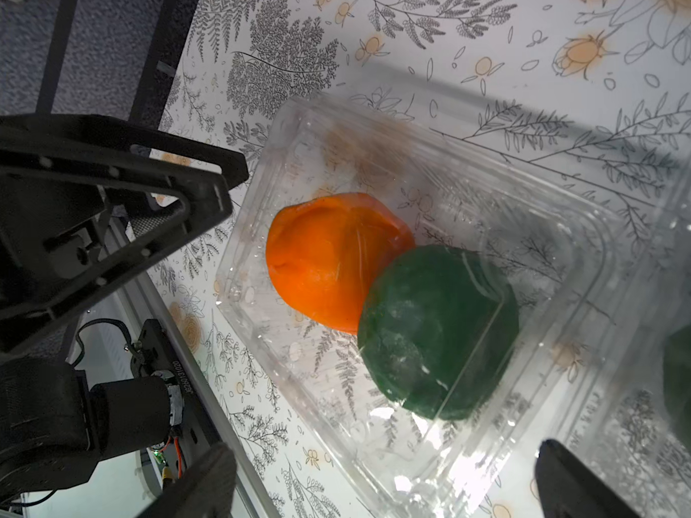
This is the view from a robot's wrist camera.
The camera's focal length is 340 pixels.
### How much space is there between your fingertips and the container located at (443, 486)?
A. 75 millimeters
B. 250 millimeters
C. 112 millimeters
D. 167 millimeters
C

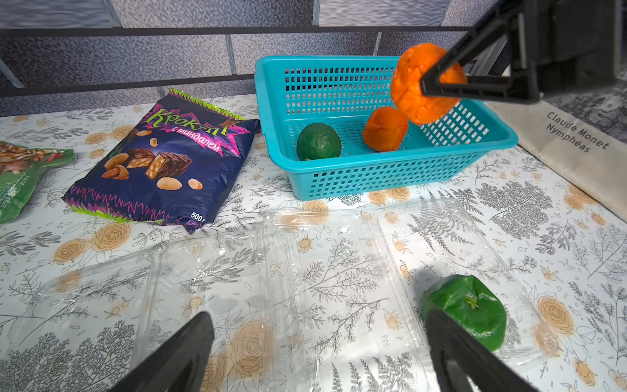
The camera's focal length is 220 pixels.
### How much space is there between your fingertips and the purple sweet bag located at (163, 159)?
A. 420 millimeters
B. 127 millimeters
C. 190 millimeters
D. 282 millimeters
D

